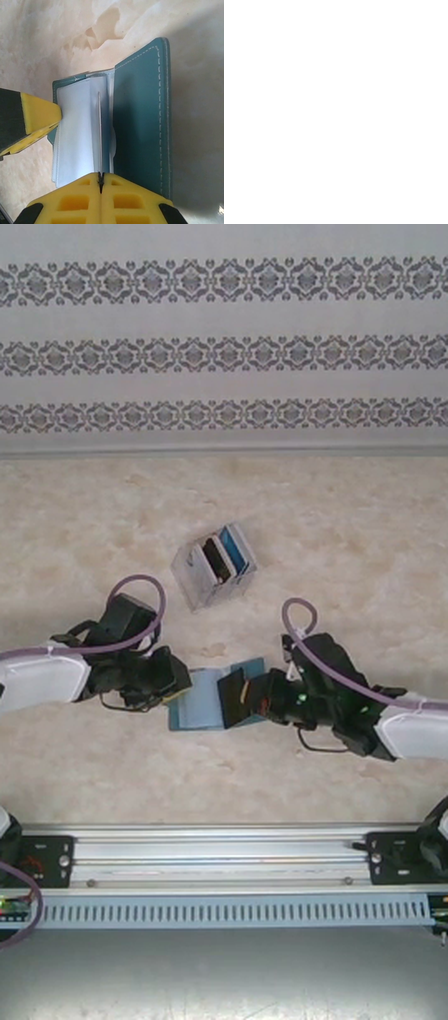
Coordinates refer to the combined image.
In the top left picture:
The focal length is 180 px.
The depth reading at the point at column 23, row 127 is 14cm.
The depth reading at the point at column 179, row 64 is 11cm.
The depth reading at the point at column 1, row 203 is 38cm.
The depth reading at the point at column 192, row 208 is 10cm.
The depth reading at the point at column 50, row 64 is 21cm.
